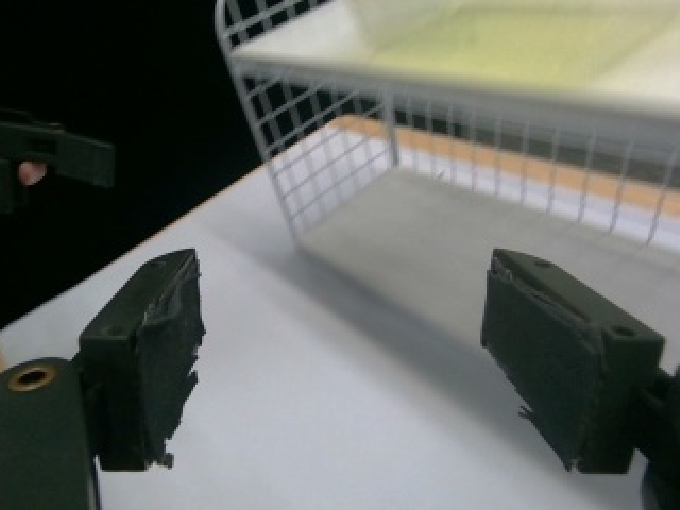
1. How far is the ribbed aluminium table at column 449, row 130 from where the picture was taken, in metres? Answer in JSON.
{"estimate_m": null}
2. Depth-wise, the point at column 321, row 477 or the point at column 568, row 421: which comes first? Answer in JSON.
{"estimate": "point at column 568, row 421"}
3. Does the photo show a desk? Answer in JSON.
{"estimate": true}
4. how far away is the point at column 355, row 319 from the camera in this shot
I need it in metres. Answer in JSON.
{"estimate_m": 0.391}
